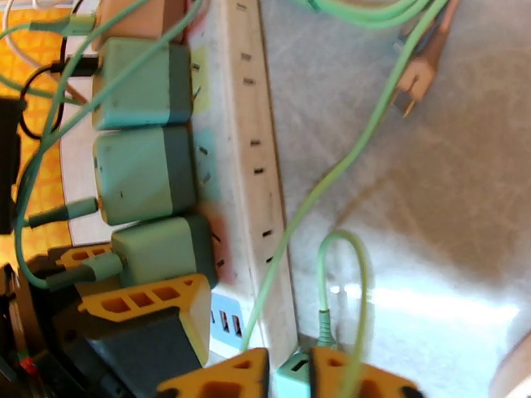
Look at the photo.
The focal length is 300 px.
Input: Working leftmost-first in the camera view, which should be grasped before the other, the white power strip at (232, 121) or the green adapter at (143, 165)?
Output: the green adapter
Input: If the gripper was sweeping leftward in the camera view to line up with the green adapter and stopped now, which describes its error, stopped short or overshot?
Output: stopped short
